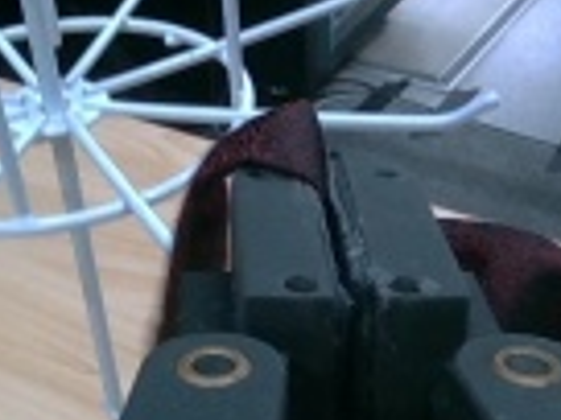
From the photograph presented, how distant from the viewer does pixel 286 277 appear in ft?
0.267

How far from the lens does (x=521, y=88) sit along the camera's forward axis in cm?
184.0

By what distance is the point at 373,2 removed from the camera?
2.029 m

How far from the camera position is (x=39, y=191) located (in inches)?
21.14

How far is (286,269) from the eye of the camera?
0.083 metres

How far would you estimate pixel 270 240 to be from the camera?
0.088 metres

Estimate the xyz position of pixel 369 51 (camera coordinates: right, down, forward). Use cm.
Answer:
(19.5, -35.4, 199.0)

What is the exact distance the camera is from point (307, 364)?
0.080 metres

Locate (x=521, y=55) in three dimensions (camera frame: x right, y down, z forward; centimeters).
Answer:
(51.7, -33.4, 193.8)

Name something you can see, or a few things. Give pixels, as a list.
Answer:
- dark red strap [558, 294]

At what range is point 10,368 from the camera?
0.424 metres

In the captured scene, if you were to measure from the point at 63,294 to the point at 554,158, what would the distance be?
1333 millimetres
